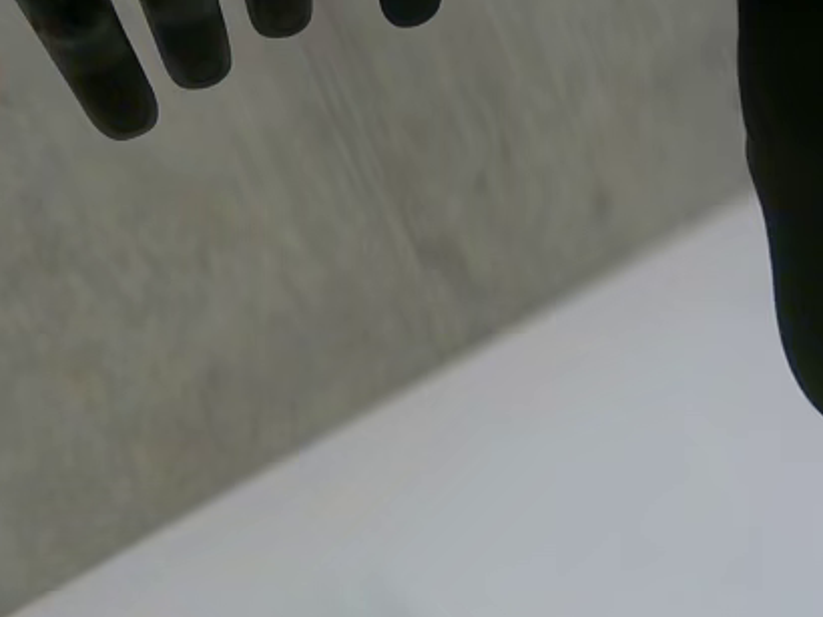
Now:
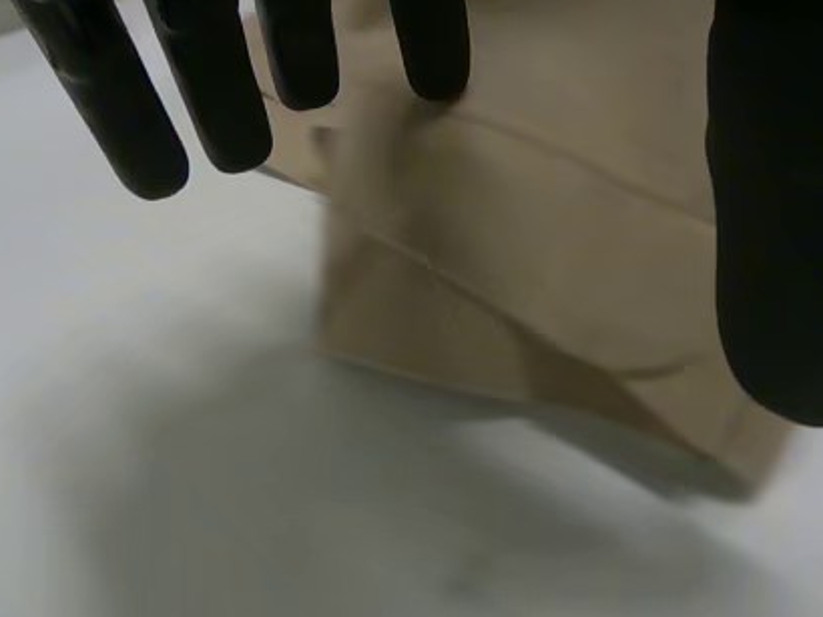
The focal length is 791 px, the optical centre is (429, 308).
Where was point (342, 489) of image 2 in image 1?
out of view
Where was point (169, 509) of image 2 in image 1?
out of view
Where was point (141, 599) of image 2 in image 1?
out of view
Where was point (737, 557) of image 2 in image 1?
out of view
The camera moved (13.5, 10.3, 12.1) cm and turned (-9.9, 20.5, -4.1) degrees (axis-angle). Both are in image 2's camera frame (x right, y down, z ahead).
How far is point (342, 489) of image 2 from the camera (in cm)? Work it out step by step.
In image 1: out of view, so can't triangulate
Estimated depth ≈ 27.2 cm
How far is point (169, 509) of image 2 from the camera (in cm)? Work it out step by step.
In image 1: out of view, so can't triangulate
Estimated depth ≈ 27.4 cm
